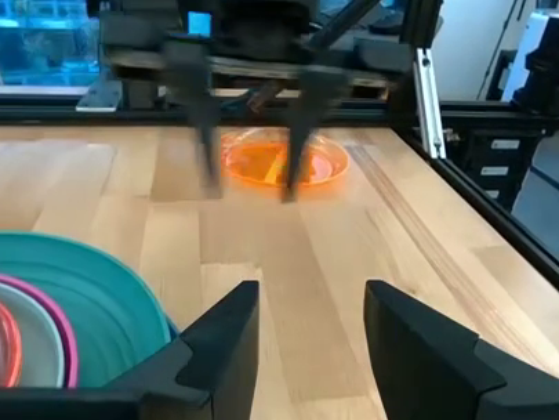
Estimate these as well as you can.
- estimated depth of the point at (39, 192): 430 mm
- lens-to-point at (109, 307) distance: 269 mm
- the point at (483, 109) compared to the point at (395, 165), nearer: the point at (395, 165)
- distance the point at (383, 293) to the point at (483, 109): 704 mm
